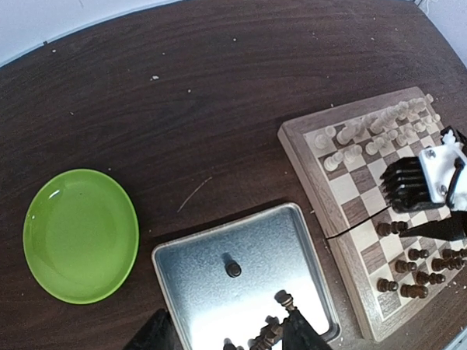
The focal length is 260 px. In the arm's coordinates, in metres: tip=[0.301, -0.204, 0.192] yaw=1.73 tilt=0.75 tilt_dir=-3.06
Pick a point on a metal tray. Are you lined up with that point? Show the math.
Metal tray: at (214, 307)
Spot straight below the gripper: (215, 290)
Gap right in the image ≈ -0.001 m
Gap up in the image ≈ -0.019 m
Image right, in the arm's axes = (cos(yaw), sin(yaw)) = (cos(1.73), sin(1.73)) = (-0.159, 0.987)
Image up, in the arm's axes = (-sin(yaw), cos(yaw)) = (-0.987, -0.159)
Move = gap right × image right + gap up × image up = -0.001 × (-0.159, 0.987) + (-0.019) × (-0.987, -0.159) = (0.019, 0.002) m
Goal = tip + move = (0.301, -0.204) + (0.019, 0.002) = (0.320, -0.202) m
Distance to move = √(0.019² + 0.002²) = 0.019 m
Lined up (within 0.02 m)? 0.019 < 0.02, so yes
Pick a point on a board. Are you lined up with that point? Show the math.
Board: at (345, 195)
Spot straight below the gripper: (215, 290)
Gap right in the image ≈ 0.144 m
Gap up in the image ≈ 0.100 m
Image right, in the arm's axes = (cos(yaw), sin(yaw)) = (cos(1.73), sin(1.73)) = (-0.159, 0.987)
Image up, in the arm's axes = (-sin(yaw), cos(yaw)) = (-0.987, -0.159)
Move = gap right × image right + gap up × image up = 0.144 × (-0.159, 0.987) + 0.100 × (-0.987, -0.159) = (-0.122, 0.126) m
Goal = tip + move = (0.301, -0.204) + (-0.122, 0.126) = (0.179, -0.078) m
Distance to move = √((-0.122)² + 0.126²) = 0.175 m
Lined up (within 0.02 m)? 0.175 ≥ 0.02, so no
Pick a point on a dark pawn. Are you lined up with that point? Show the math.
Dark pawn: at (385, 285)
Spot straight below the gripper: (215, 290)
Gap right in the image ≈ 0.186 m
Gap up in the image ≈ -0.004 m
Image right, in the arm's axes = (cos(yaw), sin(yaw)) = (cos(1.73), sin(1.73)) = (-0.159, 0.987)
Image up, in the arm's axes = (-sin(yaw), cos(yaw)) = (-0.987, -0.159)
Move = gap right × image right + gap up × image up = 0.186 × (-0.159, 0.987) + (-0.004) × (-0.987, -0.159) = (-0.026, 0.184) m
Goal = tip + move = (0.301, -0.204) + (-0.026, 0.184) = (0.275, -0.020) m
Distance to move = √((-0.026)² + 0.184²) = 0.186 m
Lined up (within 0.02 m)? 0.186 ≥ 0.02, so no
